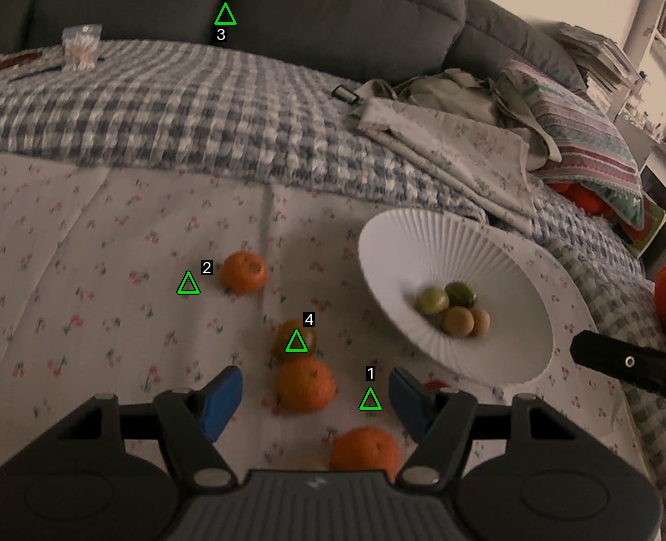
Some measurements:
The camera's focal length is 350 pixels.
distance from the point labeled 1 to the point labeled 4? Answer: 7.0 centimeters
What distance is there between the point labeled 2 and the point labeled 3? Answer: 79.8 centimeters
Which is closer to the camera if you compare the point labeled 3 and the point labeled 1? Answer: the point labeled 1
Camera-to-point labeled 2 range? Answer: 26.8 centimeters
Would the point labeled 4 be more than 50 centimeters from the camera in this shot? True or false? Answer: false
